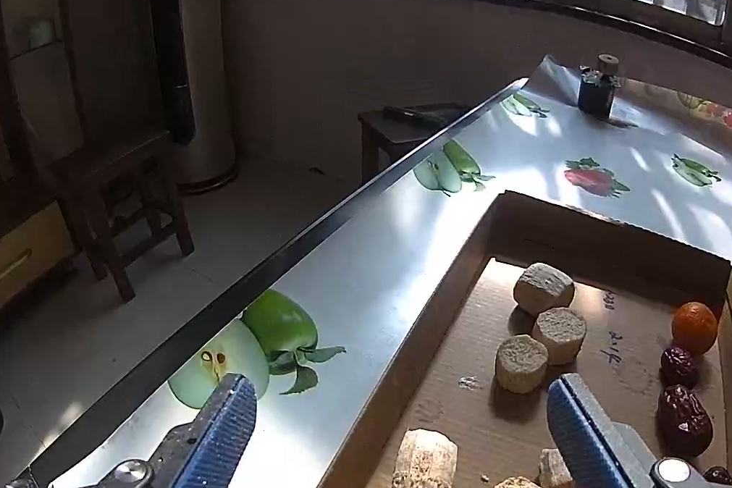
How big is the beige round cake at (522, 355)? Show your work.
Real size: about 3.1 cm
Edge pixels: (512, 392), (528, 336)
Size in pixels = sqrt((528 - 512)^2 + (392 - 336)^2) = 58 px
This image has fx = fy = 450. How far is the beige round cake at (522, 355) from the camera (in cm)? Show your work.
Distance from the camera = focal length * real size / size in pixels = 450 * 3.1 / 58 = 24.1 cm
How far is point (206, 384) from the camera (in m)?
0.208
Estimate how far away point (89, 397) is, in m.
0.965
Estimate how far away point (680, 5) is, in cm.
102.9
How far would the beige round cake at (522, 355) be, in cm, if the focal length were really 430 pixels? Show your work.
Distance from the camera = focal length * real size / size in pixels = 430 * 3.1 / 58 = 23.0 cm
